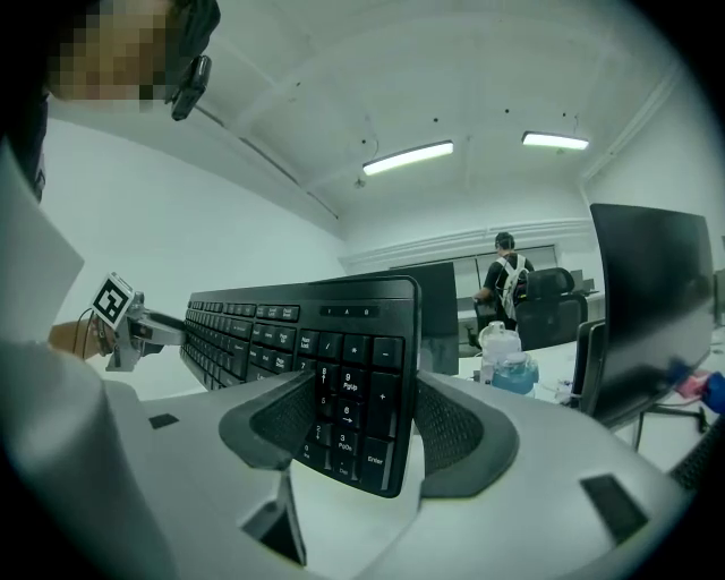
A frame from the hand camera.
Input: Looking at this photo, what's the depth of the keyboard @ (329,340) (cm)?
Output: ~10.8 centimeters
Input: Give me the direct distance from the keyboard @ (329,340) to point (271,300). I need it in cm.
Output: ~6.2 centimeters
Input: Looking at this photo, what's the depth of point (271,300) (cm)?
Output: ~13.0 centimeters
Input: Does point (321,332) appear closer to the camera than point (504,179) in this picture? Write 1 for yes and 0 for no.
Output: 1
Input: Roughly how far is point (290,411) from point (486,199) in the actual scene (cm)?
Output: ~383.0 centimeters
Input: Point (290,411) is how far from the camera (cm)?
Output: ~7.6 centimeters
